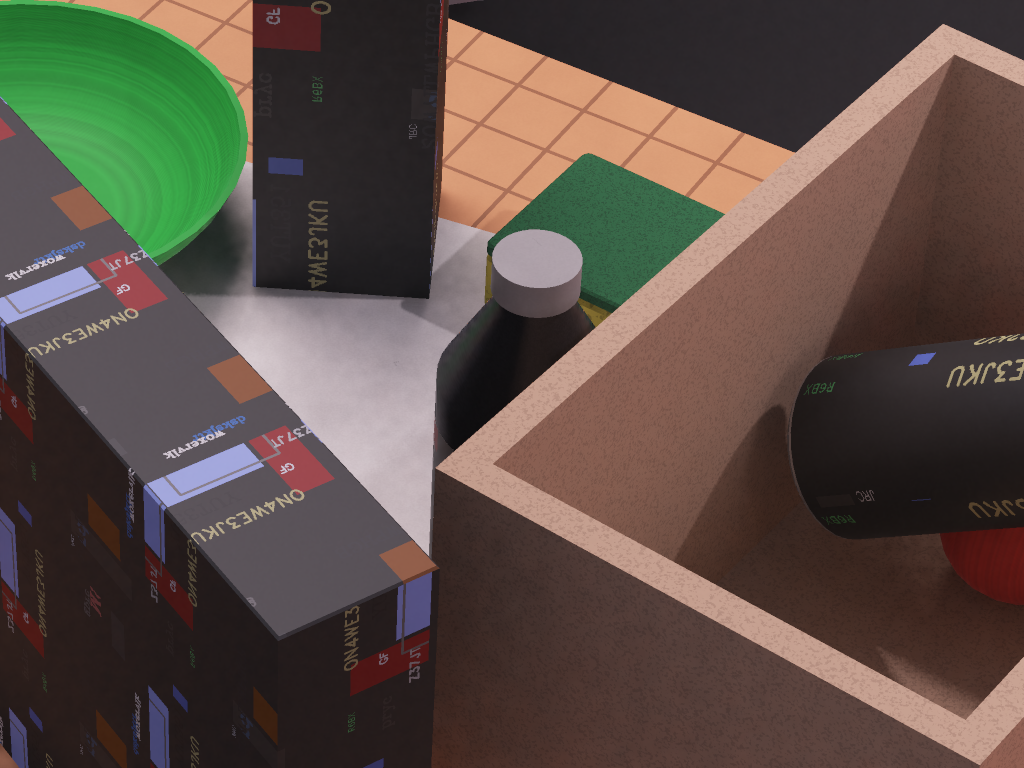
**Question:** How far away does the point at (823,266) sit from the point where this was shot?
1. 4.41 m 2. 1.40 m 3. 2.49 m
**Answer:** 2. 1.40 m

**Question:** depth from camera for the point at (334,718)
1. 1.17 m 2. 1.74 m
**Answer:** 1. 1.17 m

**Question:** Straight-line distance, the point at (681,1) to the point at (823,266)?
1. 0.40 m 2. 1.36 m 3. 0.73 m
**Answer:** 2. 1.36 m

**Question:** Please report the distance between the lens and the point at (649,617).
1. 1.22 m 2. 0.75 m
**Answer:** 1. 1.22 m

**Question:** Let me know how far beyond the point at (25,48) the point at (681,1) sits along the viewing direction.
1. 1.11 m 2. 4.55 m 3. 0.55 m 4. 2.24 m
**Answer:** 1. 1.11 m

